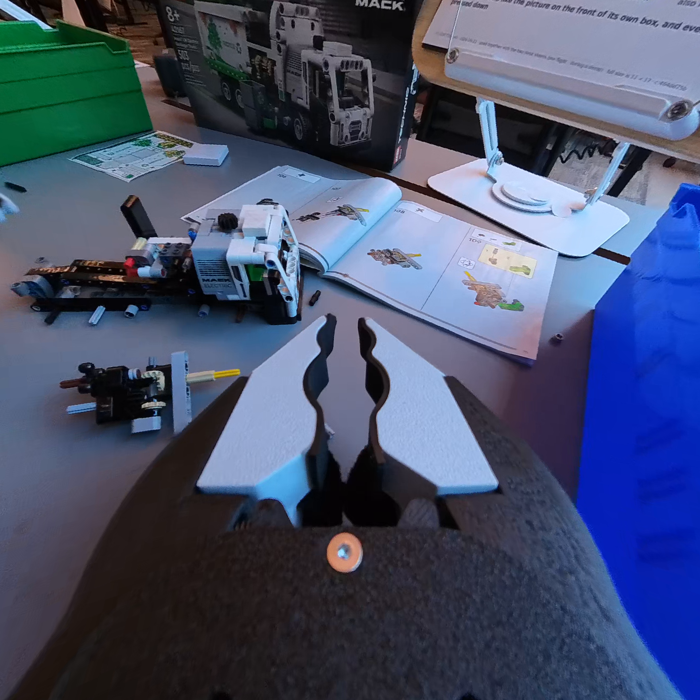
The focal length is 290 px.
Query: Range to the green bin at 68,90, in inches?
Result: 15.1 inches.
Query: how far away is the open instruction booklet at 435,265 from the white stand at 530,212
(Unit: inches)
Result: 7.3 inches.
Query: How distant is the blue bin at 644,378 from the sticker sheet at 132,155, in inches?
Result: 23.9 inches.
Query: Verify: the spot at 165,228 has smaller depth from the camera than the white stand at 530,212. Return a boolean.
Result: True
Query: Is the distance from the camera to the sticker sheet at 132,155 smaller than the distance from the camera to the blue bin at 644,378? Return a boolean.
Result: False
Query: Need depth of the open instruction booklet at 435,265 from the camera. (Unit: inches)
Result: 11.7 inches.
